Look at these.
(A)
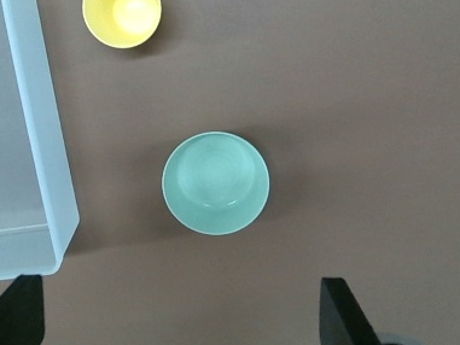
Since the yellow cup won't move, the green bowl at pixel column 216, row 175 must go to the left in the image to meet it.
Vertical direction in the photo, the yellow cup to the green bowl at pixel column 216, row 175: down.
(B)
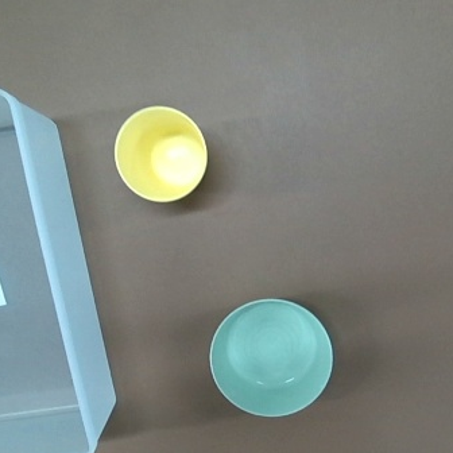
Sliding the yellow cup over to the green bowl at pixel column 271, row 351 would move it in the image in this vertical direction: down.
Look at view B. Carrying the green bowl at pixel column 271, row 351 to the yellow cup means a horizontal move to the left in the frame.
